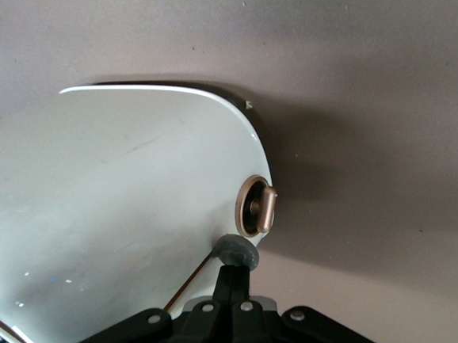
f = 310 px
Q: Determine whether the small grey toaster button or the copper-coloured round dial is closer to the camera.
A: small grey toaster button
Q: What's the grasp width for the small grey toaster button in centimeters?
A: 1.5
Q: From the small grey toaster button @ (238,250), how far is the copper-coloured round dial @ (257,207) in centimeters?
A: 4.4
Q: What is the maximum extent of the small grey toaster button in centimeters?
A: 2.5
